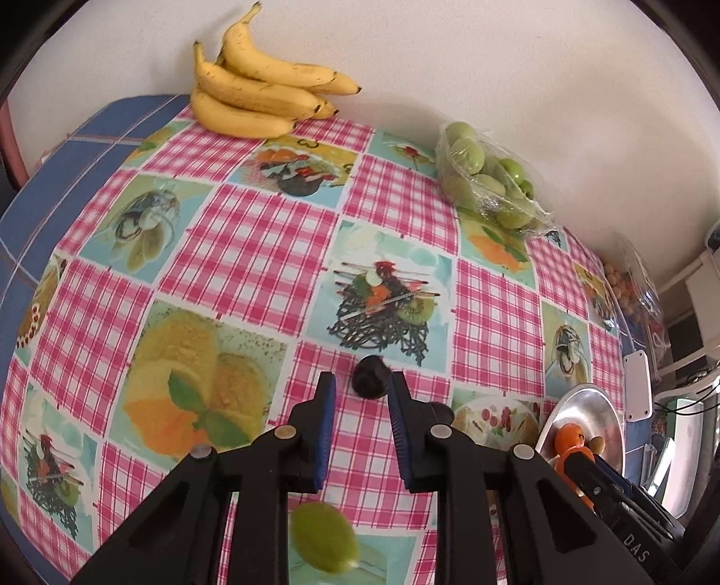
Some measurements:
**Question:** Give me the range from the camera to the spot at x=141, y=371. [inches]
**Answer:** 5.9 inches.

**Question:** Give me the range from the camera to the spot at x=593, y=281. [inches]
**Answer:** 14.2 inches.

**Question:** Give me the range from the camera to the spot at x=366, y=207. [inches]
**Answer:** 10.2 inches.

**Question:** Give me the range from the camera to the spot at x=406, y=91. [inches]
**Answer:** 11.3 inches.

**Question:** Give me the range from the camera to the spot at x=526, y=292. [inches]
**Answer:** 11.0 inches.

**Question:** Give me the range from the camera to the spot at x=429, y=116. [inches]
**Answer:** 12.4 inches.

